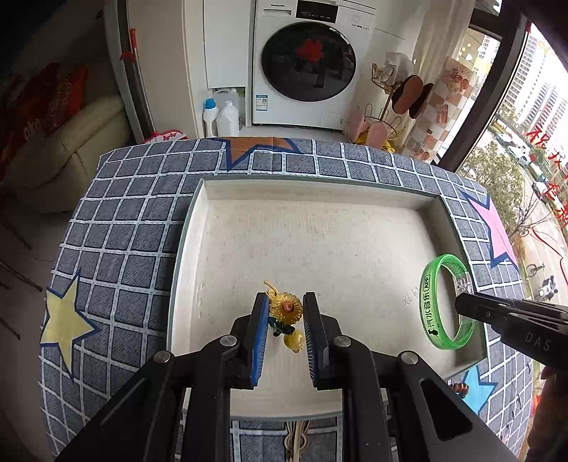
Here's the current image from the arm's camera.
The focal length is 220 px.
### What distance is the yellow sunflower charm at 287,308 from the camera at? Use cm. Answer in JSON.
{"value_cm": 12.6}

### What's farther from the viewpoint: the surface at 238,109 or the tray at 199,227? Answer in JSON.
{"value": "surface at 238,109"}

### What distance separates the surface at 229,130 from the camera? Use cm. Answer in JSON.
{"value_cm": 106.4}

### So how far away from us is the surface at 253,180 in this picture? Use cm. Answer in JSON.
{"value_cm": 21.5}

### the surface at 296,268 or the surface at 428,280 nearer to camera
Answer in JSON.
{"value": "surface at 428,280"}

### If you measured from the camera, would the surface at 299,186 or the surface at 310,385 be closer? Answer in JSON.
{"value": "surface at 310,385"}

